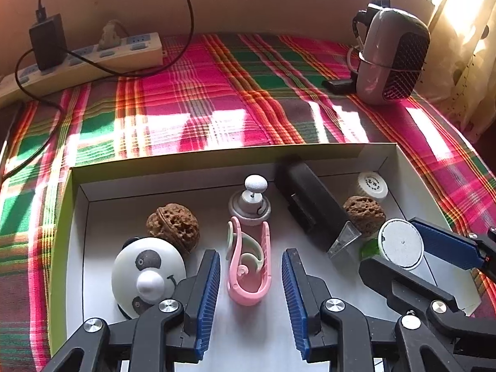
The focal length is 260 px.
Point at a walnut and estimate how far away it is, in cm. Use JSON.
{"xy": [172, 225], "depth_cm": 12.5}
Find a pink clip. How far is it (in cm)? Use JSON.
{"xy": [248, 262], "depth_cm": 13.1}
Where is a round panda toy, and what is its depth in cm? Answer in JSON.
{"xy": [149, 273], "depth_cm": 10.7}
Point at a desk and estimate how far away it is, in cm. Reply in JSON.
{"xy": [233, 97], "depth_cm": 25.0}
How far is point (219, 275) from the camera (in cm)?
11.4
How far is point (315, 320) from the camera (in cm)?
7.2
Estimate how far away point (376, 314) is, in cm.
13.3
